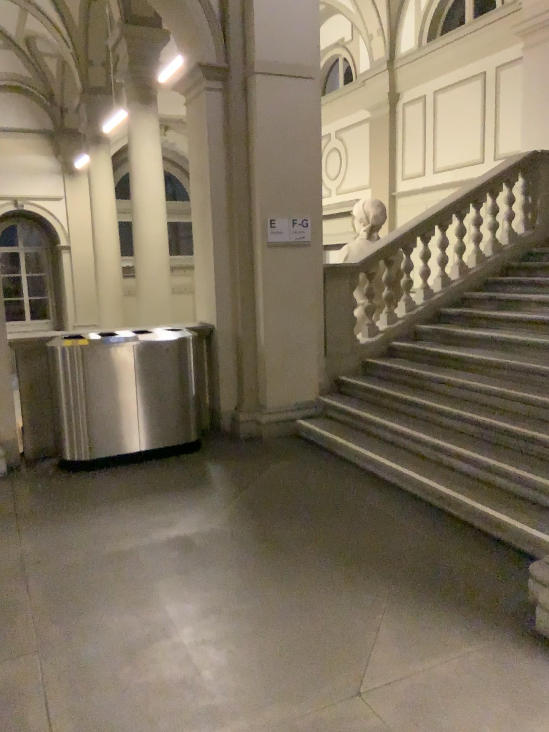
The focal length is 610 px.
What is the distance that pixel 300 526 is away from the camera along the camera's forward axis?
11.8 ft

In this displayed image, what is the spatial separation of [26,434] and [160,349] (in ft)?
4.35

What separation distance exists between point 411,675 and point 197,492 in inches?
86.2

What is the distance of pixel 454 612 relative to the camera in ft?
8.75

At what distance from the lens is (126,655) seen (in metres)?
2.44

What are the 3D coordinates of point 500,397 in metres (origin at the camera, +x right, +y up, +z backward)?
(1.68, -0.29, -4.53)

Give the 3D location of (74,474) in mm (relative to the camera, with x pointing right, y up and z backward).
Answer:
(-1492, -875, -4586)

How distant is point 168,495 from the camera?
163 inches

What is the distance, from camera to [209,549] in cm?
333

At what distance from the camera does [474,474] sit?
3.86 m

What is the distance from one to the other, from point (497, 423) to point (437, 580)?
1.59m

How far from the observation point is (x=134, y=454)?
4906mm

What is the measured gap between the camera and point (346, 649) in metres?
2.43

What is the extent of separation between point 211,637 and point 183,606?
29 centimetres

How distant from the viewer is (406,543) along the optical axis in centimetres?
332

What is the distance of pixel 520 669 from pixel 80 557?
7.17 ft

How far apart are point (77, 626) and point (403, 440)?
2753 millimetres

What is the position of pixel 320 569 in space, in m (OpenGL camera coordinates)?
(0.24, -1.06, -3.08)
